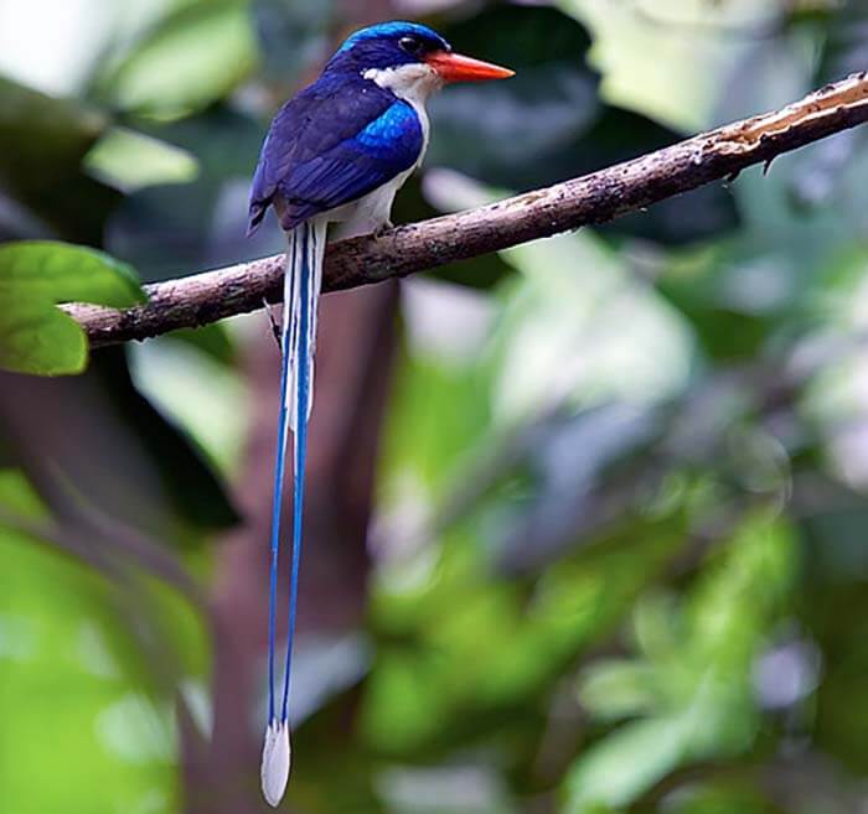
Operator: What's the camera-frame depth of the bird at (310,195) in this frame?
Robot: 108 centimetres
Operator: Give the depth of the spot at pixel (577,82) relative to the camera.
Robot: 130 centimetres
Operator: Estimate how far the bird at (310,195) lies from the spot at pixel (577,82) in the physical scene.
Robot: 27 centimetres
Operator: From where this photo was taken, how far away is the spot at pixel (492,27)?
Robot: 133 centimetres
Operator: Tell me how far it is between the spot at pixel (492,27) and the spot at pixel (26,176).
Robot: 25 centimetres
